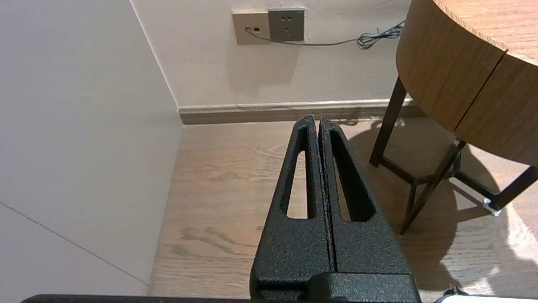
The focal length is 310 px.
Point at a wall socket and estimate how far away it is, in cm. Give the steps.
Location: (277, 24)
Edge pixels: (234, 29), (303, 23)
Span in the image = sqrt((303 - 234)**2 + (29 - 23)**2) = 69 px
Physical span ~ 17.4 cm
Depth = focal length * physical span / span in the image = 310 * 17.4 / 69 = 78.2 cm
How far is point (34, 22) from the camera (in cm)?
41.5
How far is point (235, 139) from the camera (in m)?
1.01
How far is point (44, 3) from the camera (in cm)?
43.3
